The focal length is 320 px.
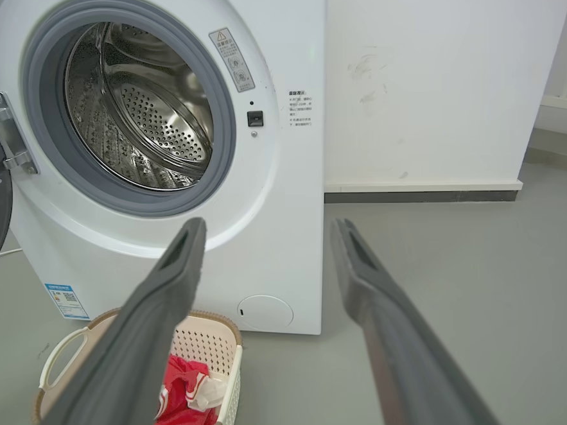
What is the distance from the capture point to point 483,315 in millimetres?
739

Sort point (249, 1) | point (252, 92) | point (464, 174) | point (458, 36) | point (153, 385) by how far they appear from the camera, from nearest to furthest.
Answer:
1. point (153, 385)
2. point (249, 1)
3. point (252, 92)
4. point (458, 36)
5. point (464, 174)

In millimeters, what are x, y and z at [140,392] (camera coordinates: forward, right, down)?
(62, -29, 37)

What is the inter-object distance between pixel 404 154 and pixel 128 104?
84.9 centimetres

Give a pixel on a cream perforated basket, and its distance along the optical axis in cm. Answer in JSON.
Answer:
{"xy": [213, 341], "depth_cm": 59.9}

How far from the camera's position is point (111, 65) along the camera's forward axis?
77.9cm

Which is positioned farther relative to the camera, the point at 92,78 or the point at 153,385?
the point at 92,78

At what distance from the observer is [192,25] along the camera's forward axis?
0.396 m

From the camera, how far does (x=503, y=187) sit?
109.6cm

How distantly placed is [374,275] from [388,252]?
899mm

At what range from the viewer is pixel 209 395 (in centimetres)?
54.4

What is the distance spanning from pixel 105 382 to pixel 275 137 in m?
0.427

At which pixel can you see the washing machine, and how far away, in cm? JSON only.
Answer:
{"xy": [264, 251], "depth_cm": 56.1}

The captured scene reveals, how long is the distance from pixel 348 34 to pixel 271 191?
642mm

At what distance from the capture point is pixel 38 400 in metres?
0.439

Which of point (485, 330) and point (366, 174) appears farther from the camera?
point (366, 174)

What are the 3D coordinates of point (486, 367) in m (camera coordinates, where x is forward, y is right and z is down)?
(0.635, 0.392, 0.301)

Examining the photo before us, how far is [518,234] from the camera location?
0.979m

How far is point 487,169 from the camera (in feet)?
3.536
